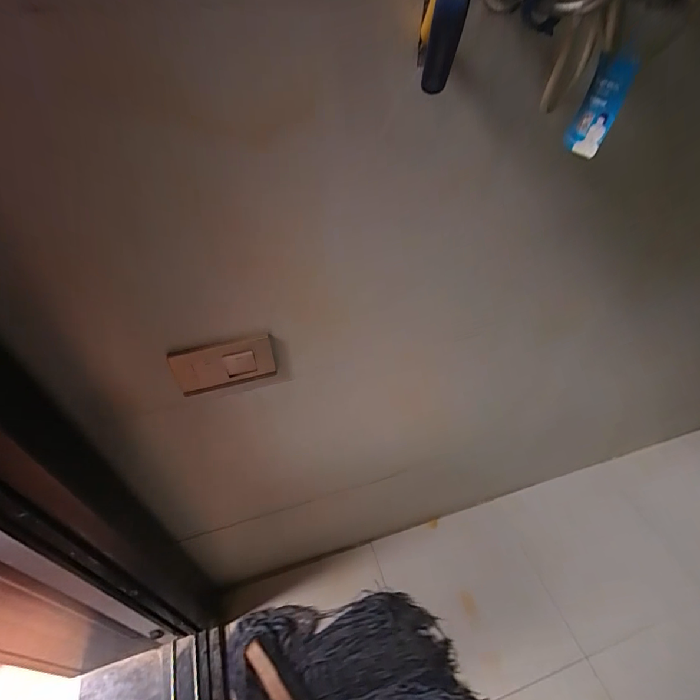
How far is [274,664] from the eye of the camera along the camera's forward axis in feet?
3.007

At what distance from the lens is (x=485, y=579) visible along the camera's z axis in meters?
1.119

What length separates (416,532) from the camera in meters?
1.173

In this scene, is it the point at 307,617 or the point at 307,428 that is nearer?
the point at 307,428

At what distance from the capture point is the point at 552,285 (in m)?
0.677

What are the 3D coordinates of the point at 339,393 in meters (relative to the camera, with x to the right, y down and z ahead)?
(-0.021, 0.085, 0.777)

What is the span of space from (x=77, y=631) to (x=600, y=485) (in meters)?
1.387

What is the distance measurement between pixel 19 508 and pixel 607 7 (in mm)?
686

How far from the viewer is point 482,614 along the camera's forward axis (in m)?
1.056

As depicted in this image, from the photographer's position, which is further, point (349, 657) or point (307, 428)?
point (349, 657)

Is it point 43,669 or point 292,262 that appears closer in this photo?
point 292,262

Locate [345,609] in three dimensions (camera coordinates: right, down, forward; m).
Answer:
(-0.011, 0.654, 1.014)

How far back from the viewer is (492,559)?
45.13 inches

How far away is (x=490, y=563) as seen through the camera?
3.747ft

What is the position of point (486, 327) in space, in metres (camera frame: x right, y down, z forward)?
(0.249, -0.040, 0.731)

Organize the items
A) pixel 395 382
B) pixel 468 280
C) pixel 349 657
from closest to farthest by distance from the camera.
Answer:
1. pixel 468 280
2. pixel 395 382
3. pixel 349 657

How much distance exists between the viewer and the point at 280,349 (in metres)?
0.515

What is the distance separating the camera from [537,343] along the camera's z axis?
2.481ft

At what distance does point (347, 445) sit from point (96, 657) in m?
0.701

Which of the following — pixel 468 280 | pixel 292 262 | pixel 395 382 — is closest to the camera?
pixel 292 262

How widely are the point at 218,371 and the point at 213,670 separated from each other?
2.732ft

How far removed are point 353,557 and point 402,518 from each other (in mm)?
179

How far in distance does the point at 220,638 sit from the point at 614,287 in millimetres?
1126
